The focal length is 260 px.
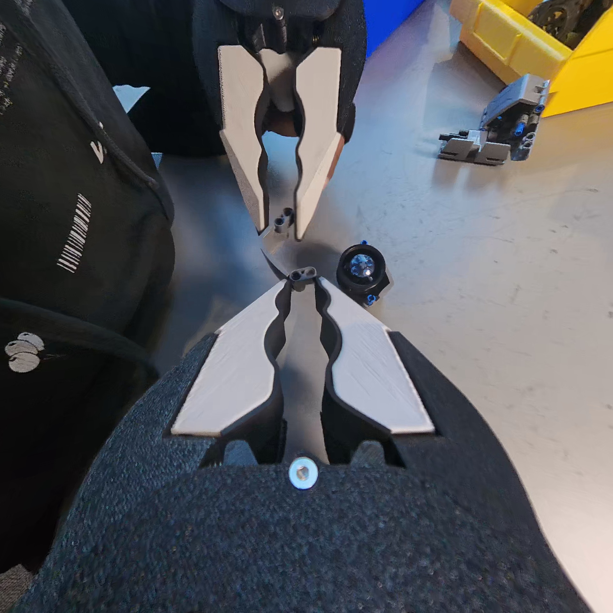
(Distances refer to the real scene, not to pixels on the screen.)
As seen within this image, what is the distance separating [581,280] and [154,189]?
0.348 metres

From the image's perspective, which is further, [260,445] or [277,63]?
[277,63]

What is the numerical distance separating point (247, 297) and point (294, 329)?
0.048 m

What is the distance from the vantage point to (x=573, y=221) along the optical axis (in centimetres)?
20.3

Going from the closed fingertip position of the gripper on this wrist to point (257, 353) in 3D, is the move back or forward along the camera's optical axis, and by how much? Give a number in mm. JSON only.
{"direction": "back", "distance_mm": 68}

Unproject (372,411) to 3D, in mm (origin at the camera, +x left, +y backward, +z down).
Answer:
(-17, -68, 28)

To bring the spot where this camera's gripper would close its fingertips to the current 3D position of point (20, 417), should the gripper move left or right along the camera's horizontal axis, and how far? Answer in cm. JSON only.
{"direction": "left", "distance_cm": 14.7}

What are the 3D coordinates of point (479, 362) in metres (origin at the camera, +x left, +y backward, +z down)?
(-0.112, -0.167, 0.036)

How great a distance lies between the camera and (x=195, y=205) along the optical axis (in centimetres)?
26.3

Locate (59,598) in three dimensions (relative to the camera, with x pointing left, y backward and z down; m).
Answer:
(0.038, -0.039, 0.045)

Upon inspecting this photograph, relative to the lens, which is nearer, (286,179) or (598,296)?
(598,296)

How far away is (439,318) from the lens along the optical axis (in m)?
0.182

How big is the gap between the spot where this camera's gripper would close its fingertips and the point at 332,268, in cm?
6.5

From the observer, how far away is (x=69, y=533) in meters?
0.047

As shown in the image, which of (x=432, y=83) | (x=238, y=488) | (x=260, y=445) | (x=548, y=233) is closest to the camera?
(x=238, y=488)

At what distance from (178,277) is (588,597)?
1.011 feet

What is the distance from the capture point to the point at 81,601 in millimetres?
37

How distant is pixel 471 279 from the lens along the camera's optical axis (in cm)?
19.2

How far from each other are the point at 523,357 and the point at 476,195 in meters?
0.143

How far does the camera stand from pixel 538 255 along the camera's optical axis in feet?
0.635

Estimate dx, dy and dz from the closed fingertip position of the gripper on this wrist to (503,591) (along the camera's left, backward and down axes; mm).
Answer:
(-29, 114, 57)

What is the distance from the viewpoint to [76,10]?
8.45 inches

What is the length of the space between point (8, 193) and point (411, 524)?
21.1 centimetres

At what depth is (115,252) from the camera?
18.2 cm

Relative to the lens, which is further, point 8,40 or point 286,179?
point 286,179

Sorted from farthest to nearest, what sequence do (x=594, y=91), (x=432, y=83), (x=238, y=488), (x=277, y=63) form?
(x=432, y=83)
(x=594, y=91)
(x=277, y=63)
(x=238, y=488)

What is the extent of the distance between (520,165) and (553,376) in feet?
0.631
